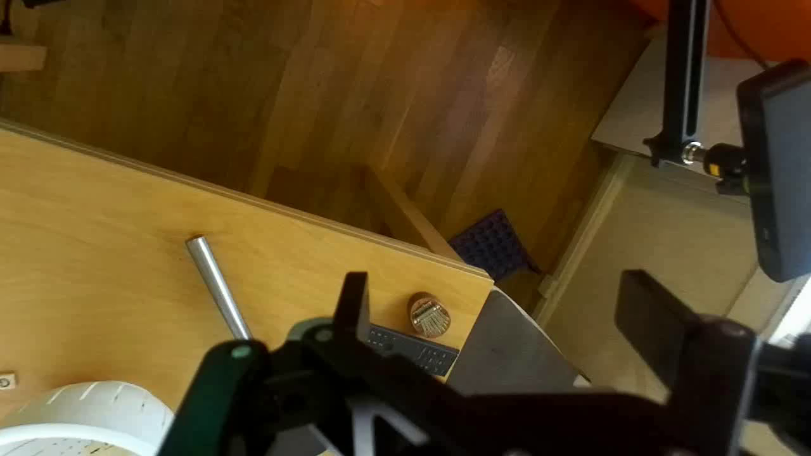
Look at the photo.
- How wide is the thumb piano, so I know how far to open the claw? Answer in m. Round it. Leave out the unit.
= 0.04
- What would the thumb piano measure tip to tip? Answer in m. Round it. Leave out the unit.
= 0.07
